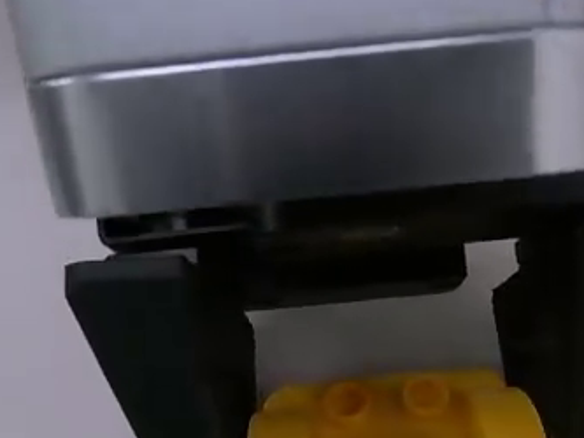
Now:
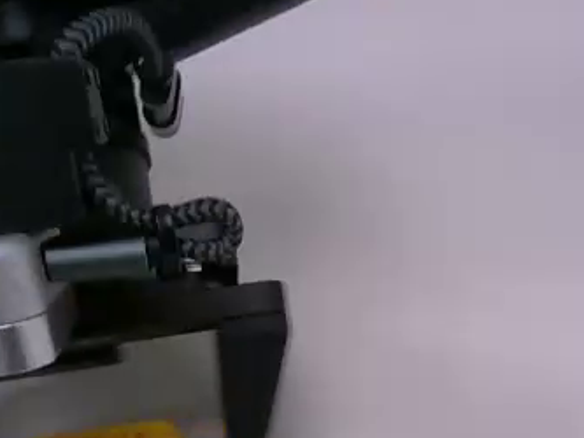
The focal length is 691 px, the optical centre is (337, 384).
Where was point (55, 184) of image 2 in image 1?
moved
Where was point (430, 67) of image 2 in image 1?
out of view
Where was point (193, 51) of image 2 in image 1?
moved
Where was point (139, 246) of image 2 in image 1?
moved
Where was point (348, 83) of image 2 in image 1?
out of view
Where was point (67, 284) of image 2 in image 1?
moved
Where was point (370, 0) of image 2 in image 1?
out of view
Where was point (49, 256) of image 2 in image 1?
moved
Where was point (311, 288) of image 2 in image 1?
out of view
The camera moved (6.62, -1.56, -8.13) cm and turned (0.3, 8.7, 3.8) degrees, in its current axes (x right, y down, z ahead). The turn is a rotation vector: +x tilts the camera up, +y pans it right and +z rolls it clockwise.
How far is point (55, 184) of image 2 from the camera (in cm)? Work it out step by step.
Same point in image 1: it moved, so can't triangulate
Depth: about 14.1 cm
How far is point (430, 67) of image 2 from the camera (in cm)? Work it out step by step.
Same point in image 1: out of view, so can't triangulate
Depth: about 36.3 cm
